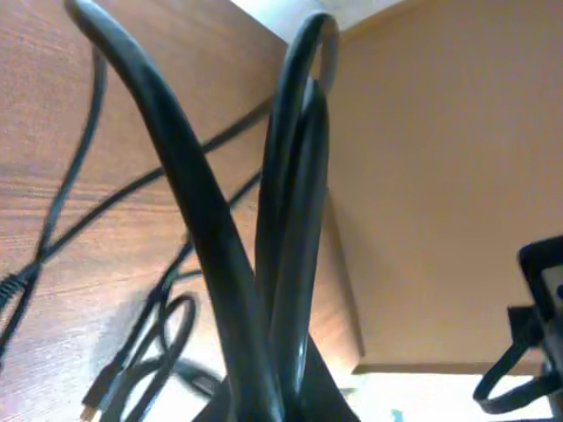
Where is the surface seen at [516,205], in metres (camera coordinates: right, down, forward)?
(0.493, -0.011, 0.785)

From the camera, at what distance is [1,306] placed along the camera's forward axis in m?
0.304

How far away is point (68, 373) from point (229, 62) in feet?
1.836

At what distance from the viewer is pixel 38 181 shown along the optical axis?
35.3cm

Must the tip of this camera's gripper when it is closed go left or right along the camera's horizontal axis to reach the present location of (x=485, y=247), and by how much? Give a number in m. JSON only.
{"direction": "right", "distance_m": 0.441}

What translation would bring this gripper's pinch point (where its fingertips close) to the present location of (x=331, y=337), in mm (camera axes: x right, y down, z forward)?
(104, 230, 699)

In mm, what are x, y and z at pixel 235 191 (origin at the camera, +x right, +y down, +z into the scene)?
(-75, -31, 618)

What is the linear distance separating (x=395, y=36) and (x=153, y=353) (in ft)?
2.858

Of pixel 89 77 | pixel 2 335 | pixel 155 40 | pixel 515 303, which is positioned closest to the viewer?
pixel 2 335

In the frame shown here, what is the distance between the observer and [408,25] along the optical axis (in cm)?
90.0

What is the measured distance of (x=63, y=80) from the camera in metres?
0.400

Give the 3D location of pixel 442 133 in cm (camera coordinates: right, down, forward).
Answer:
(36.8, -17.8, 86.0)

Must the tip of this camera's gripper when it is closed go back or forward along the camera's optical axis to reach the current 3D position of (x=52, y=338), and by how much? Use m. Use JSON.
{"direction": "forward", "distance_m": 0.236}

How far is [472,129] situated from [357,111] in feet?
0.897

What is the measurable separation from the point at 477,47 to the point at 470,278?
509 mm

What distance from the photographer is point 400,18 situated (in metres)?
0.910

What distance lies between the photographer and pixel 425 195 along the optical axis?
879 mm

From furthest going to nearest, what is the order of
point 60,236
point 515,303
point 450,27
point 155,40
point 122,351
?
point 450,27, point 515,303, point 155,40, point 122,351, point 60,236

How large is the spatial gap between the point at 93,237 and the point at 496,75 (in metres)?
0.840

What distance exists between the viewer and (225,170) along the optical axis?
61.2 cm

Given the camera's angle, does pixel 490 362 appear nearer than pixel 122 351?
No

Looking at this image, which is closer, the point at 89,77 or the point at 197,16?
the point at 89,77

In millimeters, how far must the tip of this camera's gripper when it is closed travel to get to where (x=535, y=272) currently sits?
108

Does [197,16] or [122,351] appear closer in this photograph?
[122,351]

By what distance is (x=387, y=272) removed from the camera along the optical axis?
918 mm

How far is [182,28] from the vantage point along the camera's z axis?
600 millimetres

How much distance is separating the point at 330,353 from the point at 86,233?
0.557 meters
